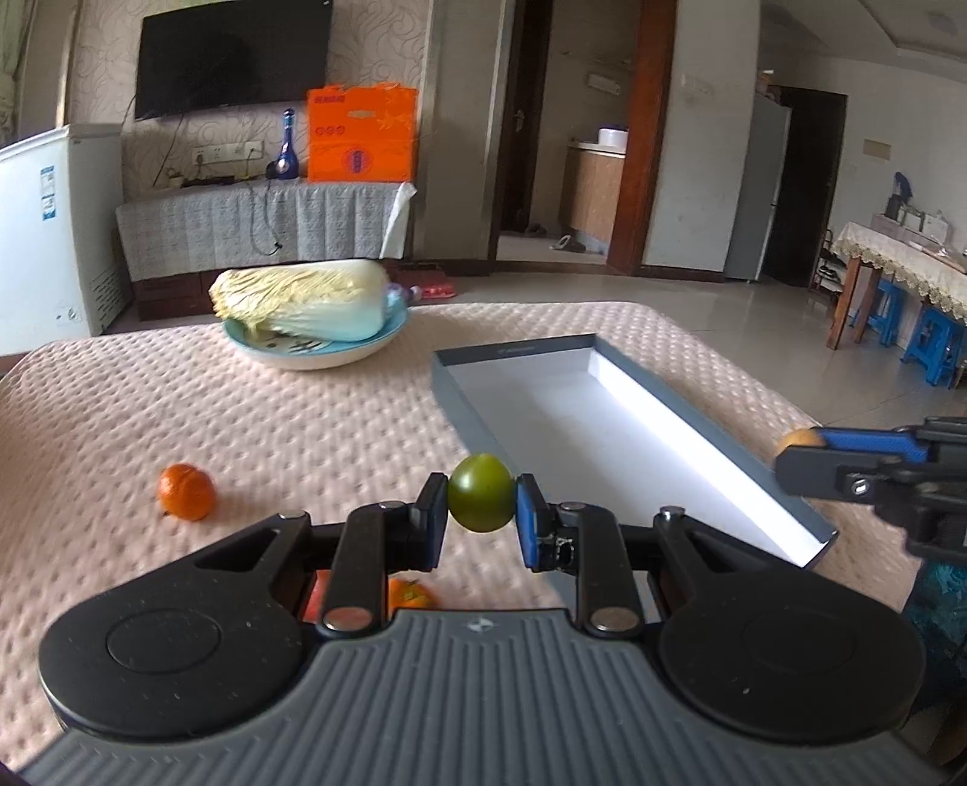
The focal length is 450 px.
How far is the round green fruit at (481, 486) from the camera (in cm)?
15.9
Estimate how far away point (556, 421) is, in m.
0.380
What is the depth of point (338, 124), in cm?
142.0
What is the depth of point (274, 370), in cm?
41.4
